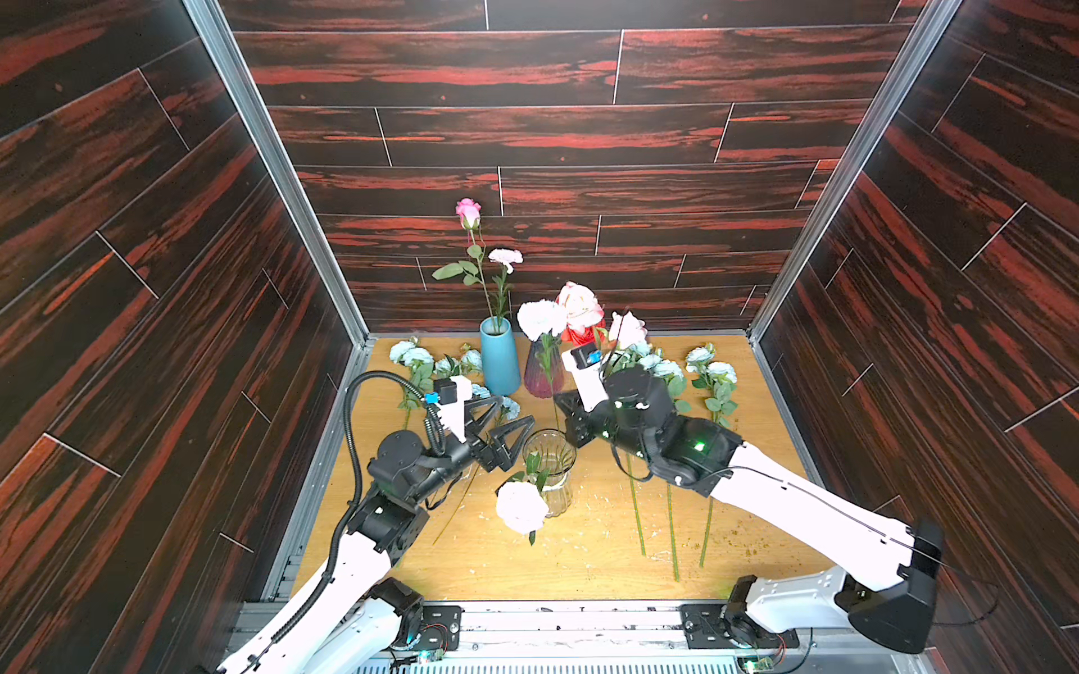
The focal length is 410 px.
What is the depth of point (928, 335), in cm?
69.9
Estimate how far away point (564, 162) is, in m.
0.852
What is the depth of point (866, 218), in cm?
83.5
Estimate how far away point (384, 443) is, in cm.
53.1
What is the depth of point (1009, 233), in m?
0.580
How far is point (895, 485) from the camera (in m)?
0.772
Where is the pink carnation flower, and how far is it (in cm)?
(509, 256), 89.2 cm
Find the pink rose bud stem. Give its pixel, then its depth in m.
(468, 210), 0.860 m
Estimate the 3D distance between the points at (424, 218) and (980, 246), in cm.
99.9
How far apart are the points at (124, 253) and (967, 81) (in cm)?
126.0
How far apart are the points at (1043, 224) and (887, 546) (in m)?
0.502
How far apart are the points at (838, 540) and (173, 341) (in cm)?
91.4
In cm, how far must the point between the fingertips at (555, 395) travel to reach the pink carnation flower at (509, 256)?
36.7
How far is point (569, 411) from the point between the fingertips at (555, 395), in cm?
10.9
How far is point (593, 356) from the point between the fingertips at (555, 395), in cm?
14.4
